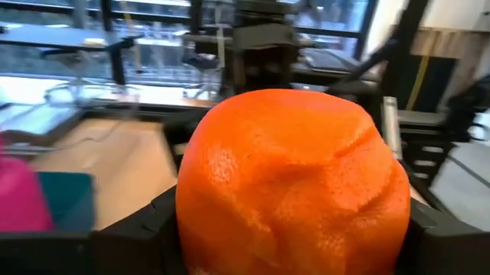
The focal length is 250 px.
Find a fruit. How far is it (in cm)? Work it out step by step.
Position in the image: (191, 221)
Edge pixels: (178, 182), (409, 182)
Size in the image = 409 − 178 = 231 px
Real size ≈ 6.6 cm
Distance = focal length × real size ÷ size in the image = 250 × 6.6 ÷ 231 = 7.1 cm
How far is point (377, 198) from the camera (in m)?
0.06
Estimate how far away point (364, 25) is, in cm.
307.1
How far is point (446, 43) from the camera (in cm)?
293.7
